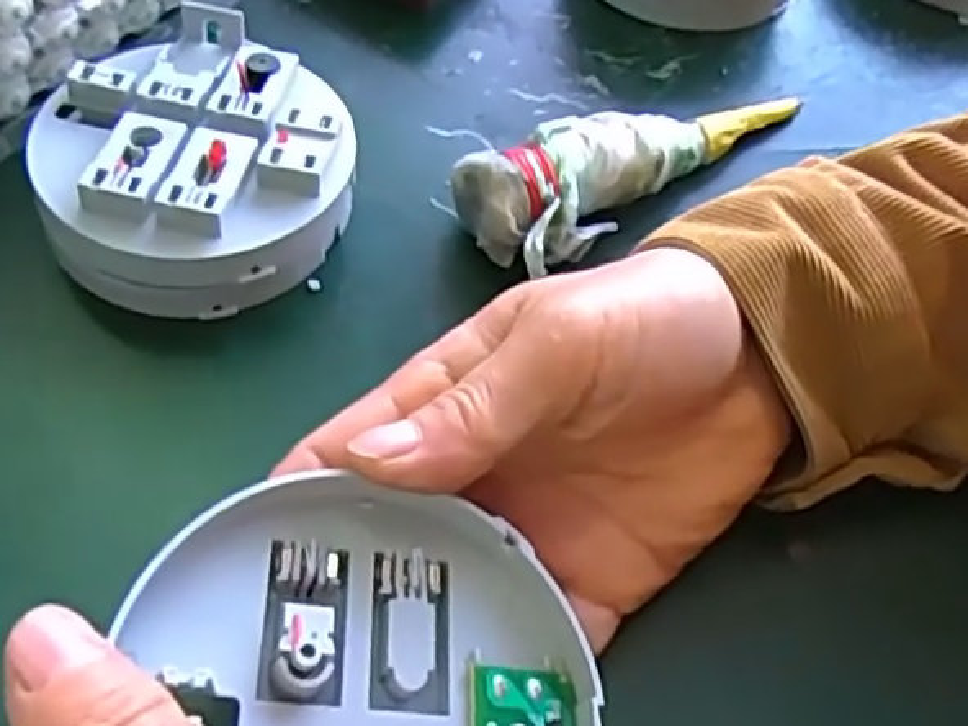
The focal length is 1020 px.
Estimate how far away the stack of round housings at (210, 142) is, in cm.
34.6
